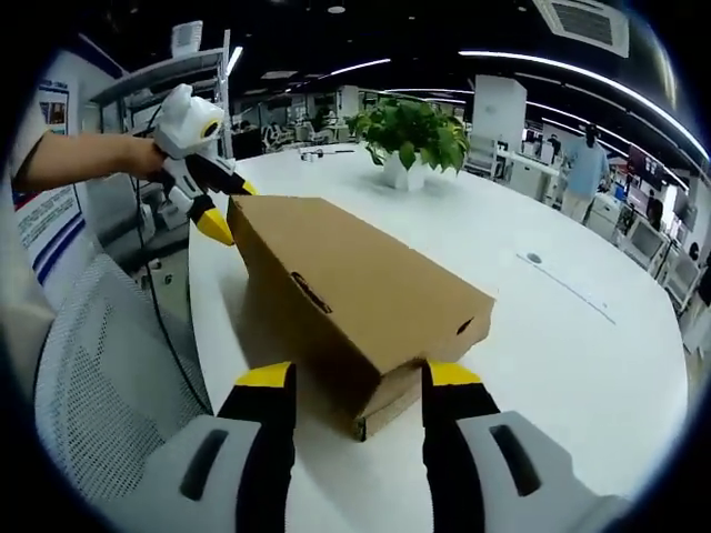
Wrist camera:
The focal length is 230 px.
Q: What's the difference between how far the spot at (349, 81) is and how far the spot at (406, 438) is from the camera? A rough figure will do. Write numbers in words.
A: four hundred ninety-four centimetres
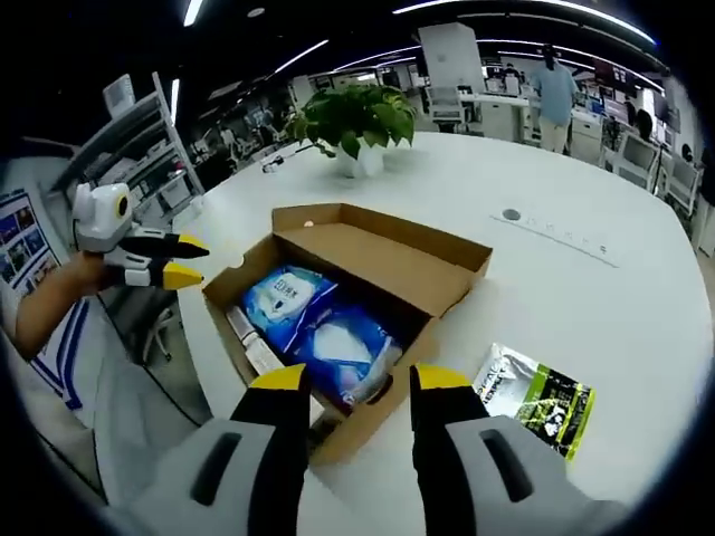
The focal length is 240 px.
Q: What's the difference between how far the spot at (256, 105) is and how far the spot at (343, 314) is from the camera? A rough figure will do. Write numbers in words.
A: four hundred forty-eight centimetres
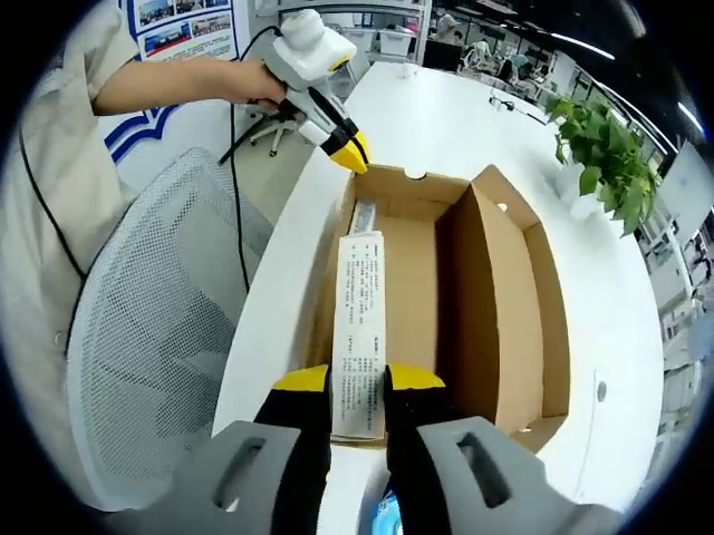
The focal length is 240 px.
Q: What's the difference between how far the spot at (510, 122) is and how far the spot at (337, 376) is from the camera? A rough figure will do. Write numbers in words.
A: fifty-four centimetres
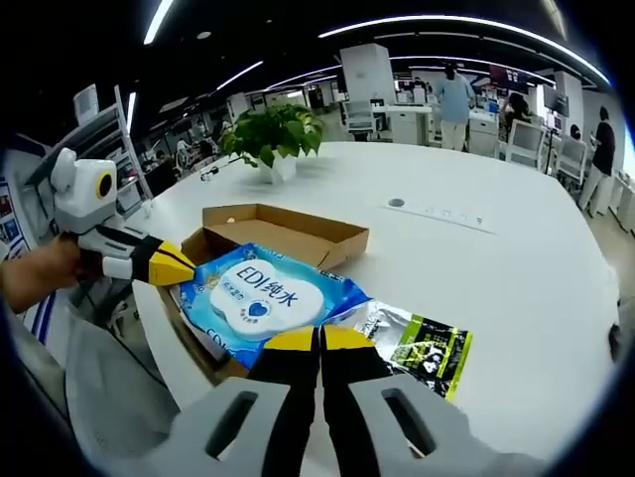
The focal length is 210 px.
Q: What's the difference between how far the spot at (282, 79) is and how far the spot at (193, 385) is from the camera? A rough figure will do. Write numbers in words.
A: four hundred eighty-six centimetres
